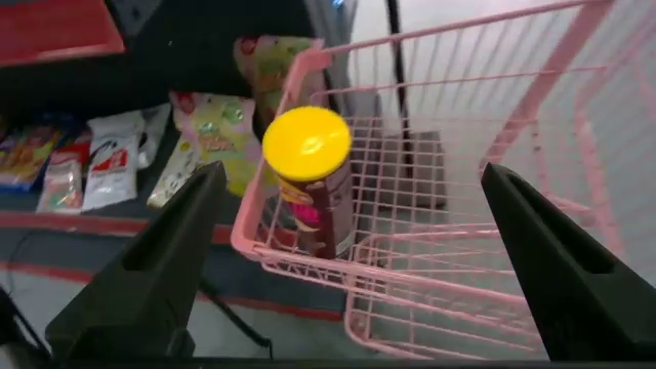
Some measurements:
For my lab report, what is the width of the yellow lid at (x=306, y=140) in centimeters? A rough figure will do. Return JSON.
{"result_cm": 7}
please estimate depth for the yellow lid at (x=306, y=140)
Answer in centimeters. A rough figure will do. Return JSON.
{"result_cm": 28}
